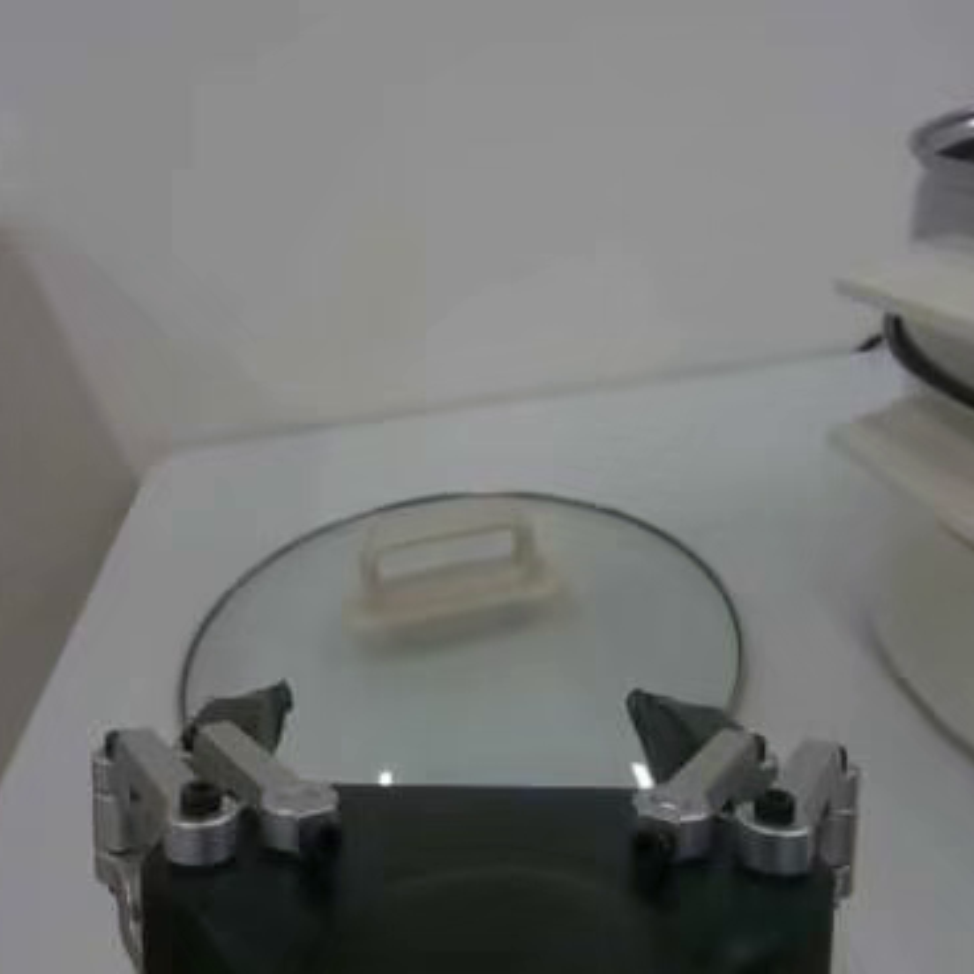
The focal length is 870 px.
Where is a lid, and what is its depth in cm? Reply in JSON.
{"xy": [459, 620], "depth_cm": 46.0}
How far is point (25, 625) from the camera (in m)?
0.784
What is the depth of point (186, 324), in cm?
66.6
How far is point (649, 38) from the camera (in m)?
0.593
